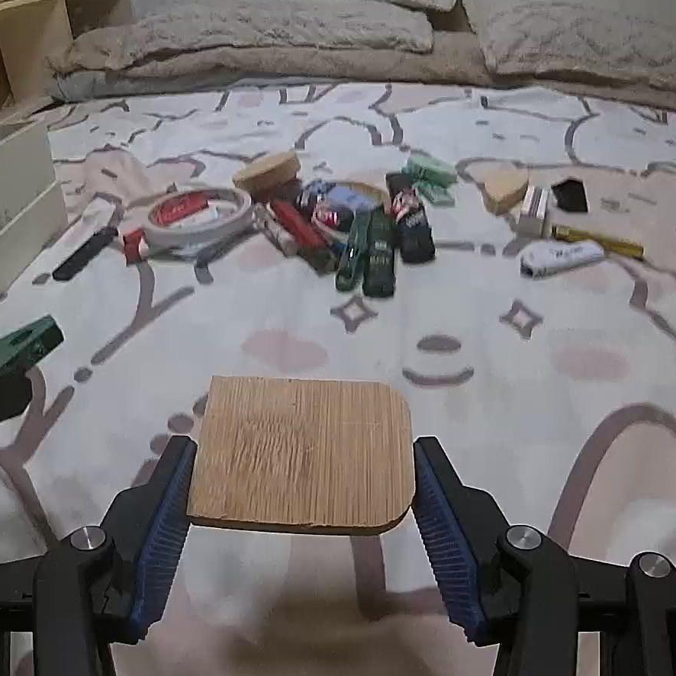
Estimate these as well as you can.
When the bamboo board and the tape roll near (239,217) are compared by distance to the camera, the closer is the bamboo board.
To grasp the bamboo board, the gripper must open about 0.05 m.
